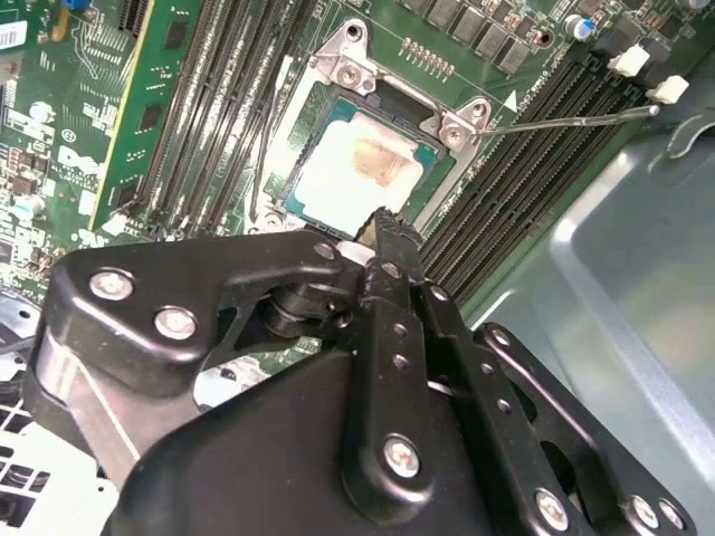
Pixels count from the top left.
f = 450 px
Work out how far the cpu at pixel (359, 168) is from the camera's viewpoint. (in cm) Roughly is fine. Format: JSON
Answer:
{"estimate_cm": 18}
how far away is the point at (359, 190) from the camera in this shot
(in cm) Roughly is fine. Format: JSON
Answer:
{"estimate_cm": 18}
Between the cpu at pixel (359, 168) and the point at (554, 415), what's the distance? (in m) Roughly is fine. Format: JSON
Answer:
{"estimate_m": 0.12}
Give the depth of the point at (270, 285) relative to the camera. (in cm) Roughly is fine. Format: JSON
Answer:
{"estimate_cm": 10}
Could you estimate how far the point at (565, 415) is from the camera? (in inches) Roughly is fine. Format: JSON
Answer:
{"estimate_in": 4}
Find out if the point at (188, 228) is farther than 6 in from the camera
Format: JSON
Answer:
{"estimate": true}
